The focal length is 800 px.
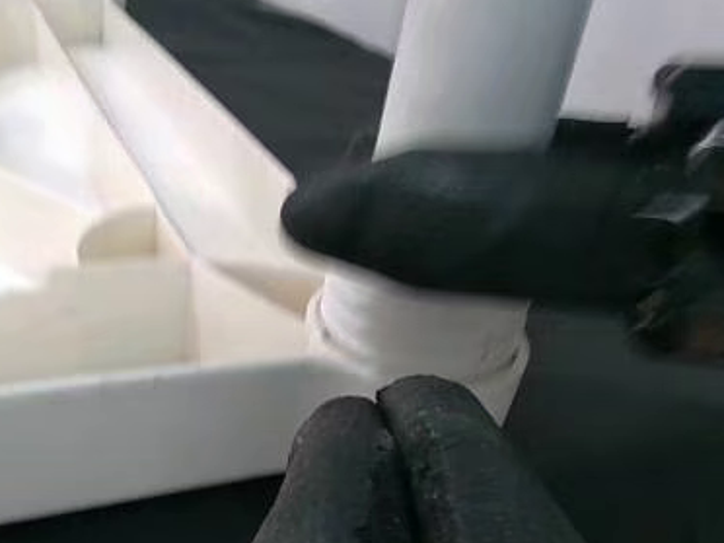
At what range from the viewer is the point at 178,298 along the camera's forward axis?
0.663 ft

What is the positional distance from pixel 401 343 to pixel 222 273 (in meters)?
0.053

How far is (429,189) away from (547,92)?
0.038m

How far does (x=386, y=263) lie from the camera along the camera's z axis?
0.155 m

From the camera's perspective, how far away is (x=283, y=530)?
2.60 inches

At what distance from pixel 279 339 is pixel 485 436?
11.9 cm

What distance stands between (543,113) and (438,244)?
0.040 meters

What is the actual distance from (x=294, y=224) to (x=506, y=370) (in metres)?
0.065

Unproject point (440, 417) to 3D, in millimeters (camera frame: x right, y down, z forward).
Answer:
(8, 15, 79)

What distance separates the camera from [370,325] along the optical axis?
0.175m

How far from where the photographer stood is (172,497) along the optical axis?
0.602 feet

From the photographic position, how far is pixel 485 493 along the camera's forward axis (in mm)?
67

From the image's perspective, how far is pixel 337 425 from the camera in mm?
81

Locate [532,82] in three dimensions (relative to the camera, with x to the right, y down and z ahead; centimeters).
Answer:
(3.3, -3.7, 16.2)

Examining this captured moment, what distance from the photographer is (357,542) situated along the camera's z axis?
63 millimetres

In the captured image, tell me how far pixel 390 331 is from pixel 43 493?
0.084m

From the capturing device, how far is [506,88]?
161 mm

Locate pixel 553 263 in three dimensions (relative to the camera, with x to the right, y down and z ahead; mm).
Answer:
(34, -1, 146)
